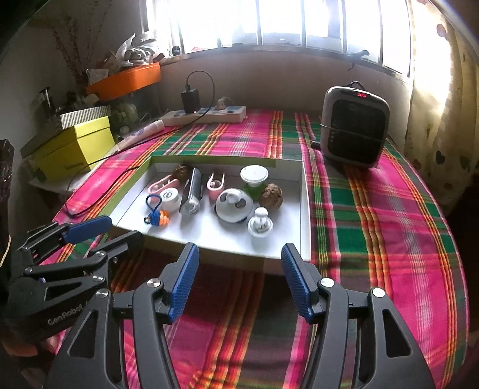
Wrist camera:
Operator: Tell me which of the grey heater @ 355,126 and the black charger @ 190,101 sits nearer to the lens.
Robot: the grey heater
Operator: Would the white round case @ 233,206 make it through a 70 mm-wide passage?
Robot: yes
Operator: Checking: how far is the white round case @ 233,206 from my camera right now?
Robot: approximately 0.205 m
